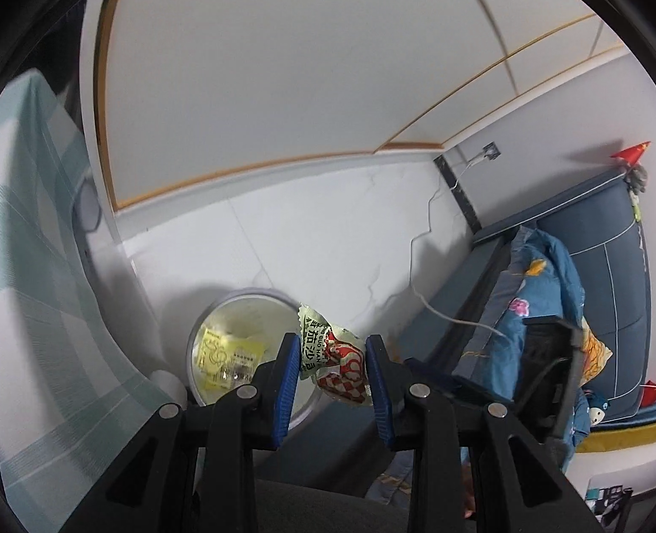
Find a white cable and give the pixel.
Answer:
(411,265)

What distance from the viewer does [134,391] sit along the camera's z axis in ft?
0.606

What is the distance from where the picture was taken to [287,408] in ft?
0.254

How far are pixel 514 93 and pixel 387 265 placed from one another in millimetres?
980

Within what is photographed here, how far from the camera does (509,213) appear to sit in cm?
116.7

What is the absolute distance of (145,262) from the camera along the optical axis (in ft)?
1.472

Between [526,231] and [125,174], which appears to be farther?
[526,231]

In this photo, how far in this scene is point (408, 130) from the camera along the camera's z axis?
77.6 centimetres

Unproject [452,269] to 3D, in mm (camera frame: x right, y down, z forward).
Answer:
(559, 8, 1082)

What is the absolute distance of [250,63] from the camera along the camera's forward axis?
23.7 cm

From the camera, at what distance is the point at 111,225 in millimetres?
350

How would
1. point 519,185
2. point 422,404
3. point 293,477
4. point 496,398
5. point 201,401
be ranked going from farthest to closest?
point 519,185
point 293,477
point 201,401
point 496,398
point 422,404

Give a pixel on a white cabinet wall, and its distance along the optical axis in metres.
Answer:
(268, 94), 0.320 metres

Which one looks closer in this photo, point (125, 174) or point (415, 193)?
point (125, 174)

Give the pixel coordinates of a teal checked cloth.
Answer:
(38,260)

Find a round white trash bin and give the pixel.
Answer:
(242, 311)

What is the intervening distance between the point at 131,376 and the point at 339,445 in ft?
1.110

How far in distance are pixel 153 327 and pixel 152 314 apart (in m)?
0.027

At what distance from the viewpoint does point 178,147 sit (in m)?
0.317

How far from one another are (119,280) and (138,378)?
11.59 inches

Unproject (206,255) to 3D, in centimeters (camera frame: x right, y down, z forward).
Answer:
(-26.7, -2.6, 53.3)
